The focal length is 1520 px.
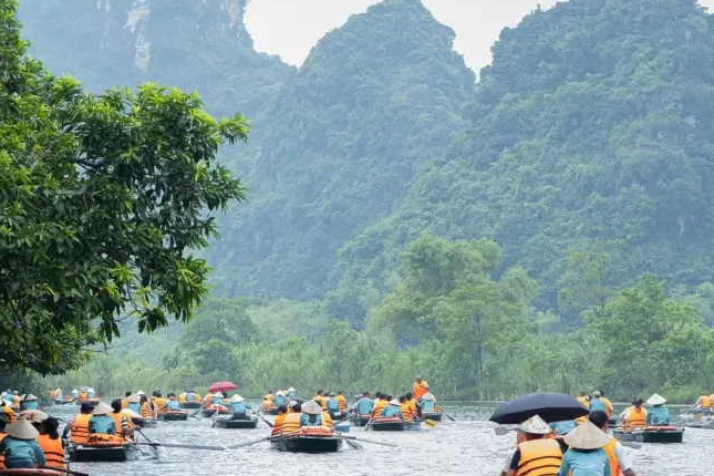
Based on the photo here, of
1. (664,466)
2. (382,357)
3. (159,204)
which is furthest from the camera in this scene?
(382,357)

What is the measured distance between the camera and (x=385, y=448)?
117 ft

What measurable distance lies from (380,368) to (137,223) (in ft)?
183

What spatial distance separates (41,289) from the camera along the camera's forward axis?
61.2 ft

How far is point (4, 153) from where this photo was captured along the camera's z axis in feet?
53.7

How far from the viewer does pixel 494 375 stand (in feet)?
238

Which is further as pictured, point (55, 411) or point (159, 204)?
point (55, 411)

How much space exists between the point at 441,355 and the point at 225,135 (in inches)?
2162

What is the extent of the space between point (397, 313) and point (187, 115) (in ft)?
197

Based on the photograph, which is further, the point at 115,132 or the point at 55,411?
the point at 55,411

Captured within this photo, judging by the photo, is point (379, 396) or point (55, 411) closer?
point (379, 396)

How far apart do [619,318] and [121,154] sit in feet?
161

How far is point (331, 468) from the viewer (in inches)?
1154

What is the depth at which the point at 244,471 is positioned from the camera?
1130 inches

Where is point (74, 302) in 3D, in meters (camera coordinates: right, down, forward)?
(-3.56, 0.82, 19.05)

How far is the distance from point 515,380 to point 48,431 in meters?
48.8

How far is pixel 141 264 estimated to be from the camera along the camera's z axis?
1974 centimetres

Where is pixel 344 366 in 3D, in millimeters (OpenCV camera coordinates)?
(-613, 6453, 75904)

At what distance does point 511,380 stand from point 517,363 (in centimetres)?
81

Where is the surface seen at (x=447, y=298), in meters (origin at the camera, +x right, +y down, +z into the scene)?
(4.53, 3.02, 76.12)

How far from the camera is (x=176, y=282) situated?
19582 millimetres

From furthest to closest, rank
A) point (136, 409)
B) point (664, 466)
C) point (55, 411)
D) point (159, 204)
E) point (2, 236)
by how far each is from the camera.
point (55, 411)
point (136, 409)
point (664, 466)
point (159, 204)
point (2, 236)

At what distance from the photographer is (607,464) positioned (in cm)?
1730
